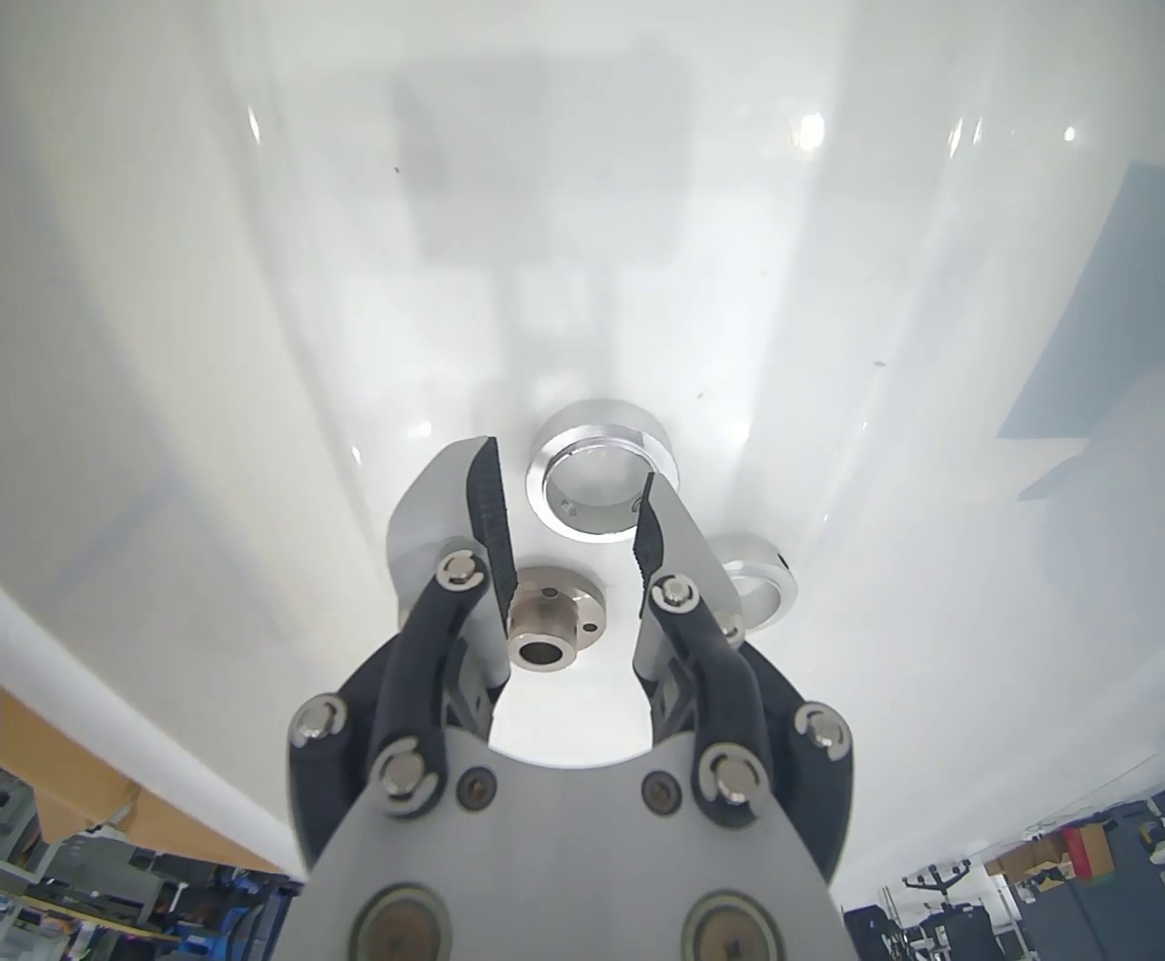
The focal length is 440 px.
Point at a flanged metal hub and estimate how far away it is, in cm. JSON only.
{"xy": [546, 630], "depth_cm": 17.6}
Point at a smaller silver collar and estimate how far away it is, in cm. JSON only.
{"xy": [761, 591], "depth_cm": 18.0}
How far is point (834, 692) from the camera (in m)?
0.243
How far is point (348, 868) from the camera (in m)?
0.050
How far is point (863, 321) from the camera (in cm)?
12.0
